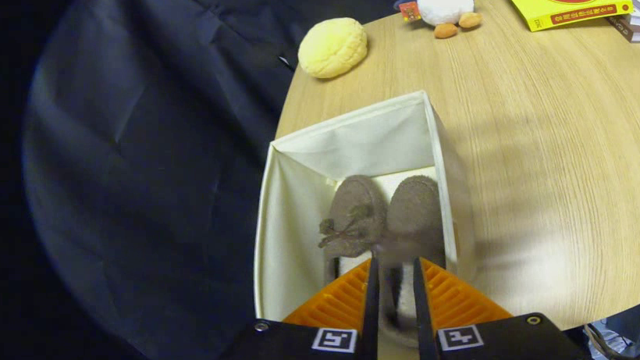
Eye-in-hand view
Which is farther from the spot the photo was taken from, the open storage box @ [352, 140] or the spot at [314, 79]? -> spot at [314, 79]
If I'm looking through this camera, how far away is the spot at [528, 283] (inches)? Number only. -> 8.0
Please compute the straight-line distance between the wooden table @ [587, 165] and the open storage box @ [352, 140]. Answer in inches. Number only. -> 12.0
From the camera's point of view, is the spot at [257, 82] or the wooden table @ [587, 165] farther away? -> spot at [257, 82]
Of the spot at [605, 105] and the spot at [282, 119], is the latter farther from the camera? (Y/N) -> Y
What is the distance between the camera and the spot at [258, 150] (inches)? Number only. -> 40.7
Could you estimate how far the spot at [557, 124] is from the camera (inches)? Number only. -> 8.9
